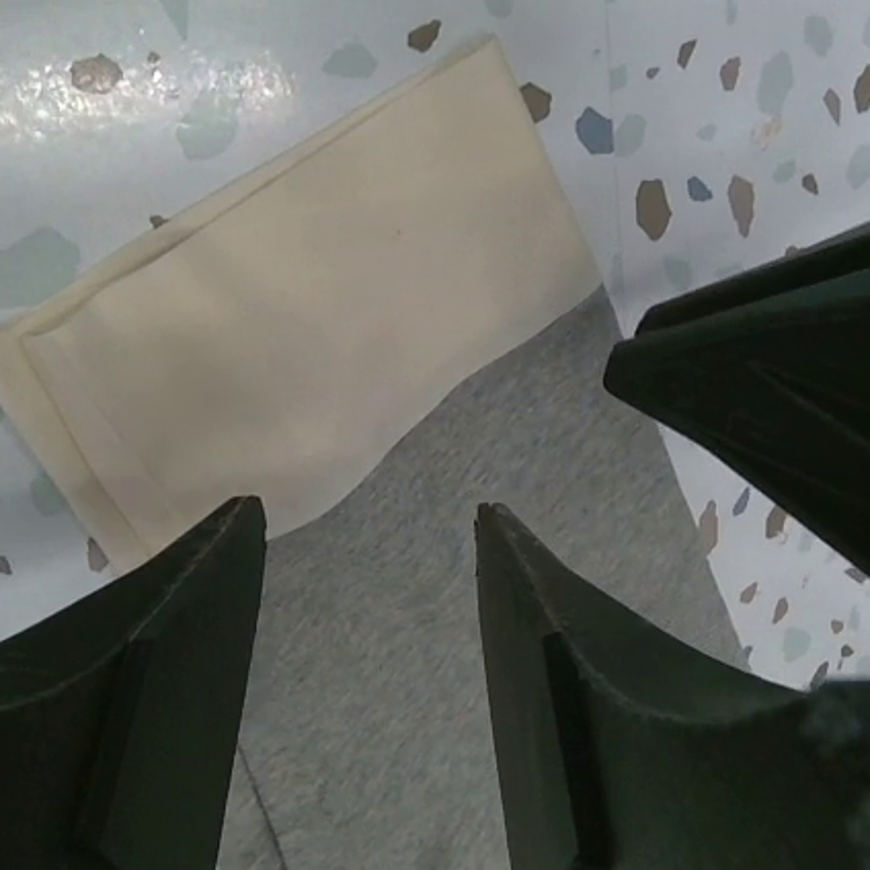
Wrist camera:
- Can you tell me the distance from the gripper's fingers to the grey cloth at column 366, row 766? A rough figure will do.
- About 0.12 m
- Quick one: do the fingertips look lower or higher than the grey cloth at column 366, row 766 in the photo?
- Higher
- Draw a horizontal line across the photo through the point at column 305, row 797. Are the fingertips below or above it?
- Above
